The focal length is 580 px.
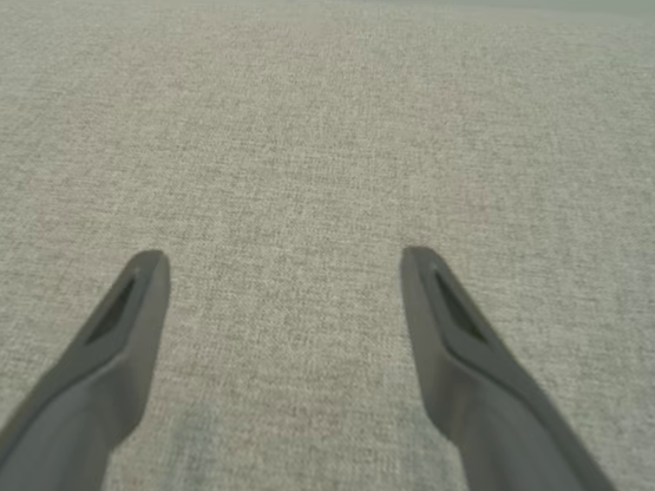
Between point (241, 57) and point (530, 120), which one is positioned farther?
point (241, 57)

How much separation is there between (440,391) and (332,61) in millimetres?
193

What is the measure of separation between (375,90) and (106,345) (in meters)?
0.177

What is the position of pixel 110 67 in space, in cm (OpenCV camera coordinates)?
(-9.4, -7.7, 24.1)

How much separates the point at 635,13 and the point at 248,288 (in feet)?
2.089

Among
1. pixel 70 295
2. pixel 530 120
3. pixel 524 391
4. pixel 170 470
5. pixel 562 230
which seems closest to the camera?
pixel 524 391

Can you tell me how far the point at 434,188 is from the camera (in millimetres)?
191

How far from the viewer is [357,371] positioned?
0.466 feet

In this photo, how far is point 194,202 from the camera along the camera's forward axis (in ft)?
0.587

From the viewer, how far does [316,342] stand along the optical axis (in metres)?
0.147

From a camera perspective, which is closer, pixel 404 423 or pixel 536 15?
pixel 404 423

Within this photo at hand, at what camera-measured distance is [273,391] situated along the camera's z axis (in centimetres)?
13.7

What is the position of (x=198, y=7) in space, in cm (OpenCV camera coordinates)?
(-6.9, -12.9, 30.4)

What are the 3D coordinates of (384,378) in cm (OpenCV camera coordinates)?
(1.3, 3.1, 14.1)

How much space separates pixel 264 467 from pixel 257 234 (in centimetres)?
6.9

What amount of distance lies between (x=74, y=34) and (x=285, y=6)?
0.112m

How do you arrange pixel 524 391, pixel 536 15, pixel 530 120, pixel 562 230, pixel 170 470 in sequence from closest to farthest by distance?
pixel 524 391 → pixel 170 470 → pixel 562 230 → pixel 530 120 → pixel 536 15

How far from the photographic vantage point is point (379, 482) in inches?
4.93

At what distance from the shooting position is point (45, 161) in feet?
0.623

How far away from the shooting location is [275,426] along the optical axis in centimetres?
13.1

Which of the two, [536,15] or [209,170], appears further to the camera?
[536,15]

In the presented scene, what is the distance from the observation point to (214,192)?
18.3 centimetres

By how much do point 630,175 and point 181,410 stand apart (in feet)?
0.531
